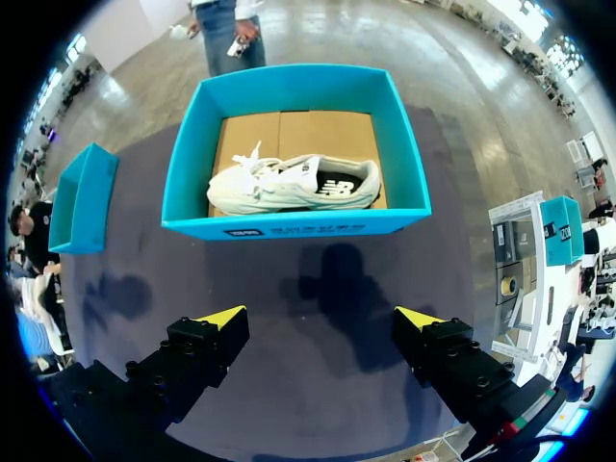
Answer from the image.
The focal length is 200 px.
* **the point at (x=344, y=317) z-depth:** 0.349 m
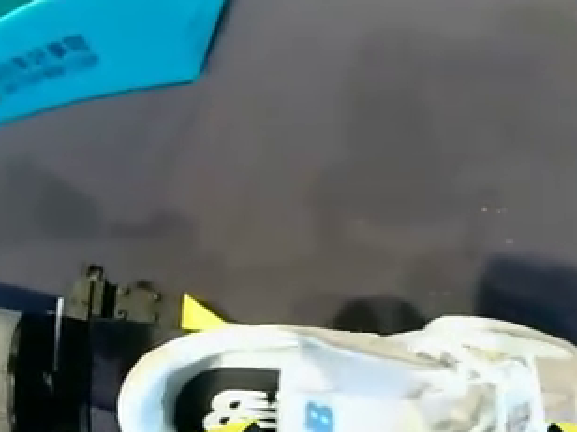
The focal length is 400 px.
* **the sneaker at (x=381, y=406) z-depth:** 0.159 m
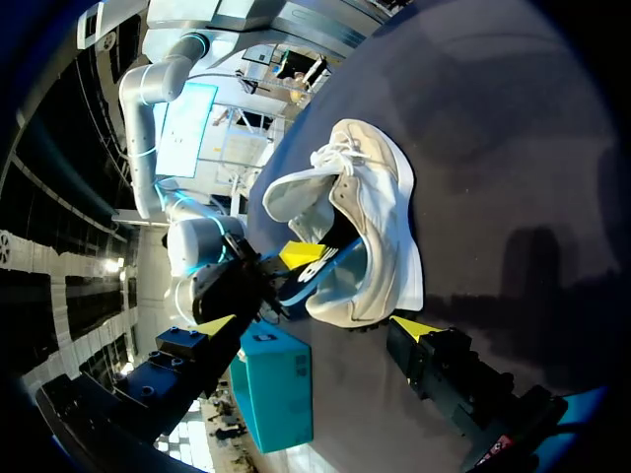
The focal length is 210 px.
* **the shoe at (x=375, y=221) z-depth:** 0.188 m
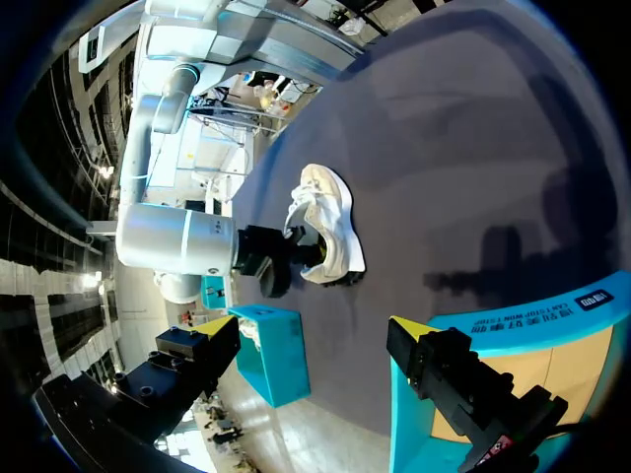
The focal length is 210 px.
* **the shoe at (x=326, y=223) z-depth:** 0.389 m
